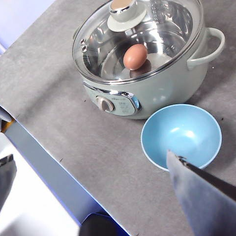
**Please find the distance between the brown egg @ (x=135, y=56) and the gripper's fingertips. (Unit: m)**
0.348 m

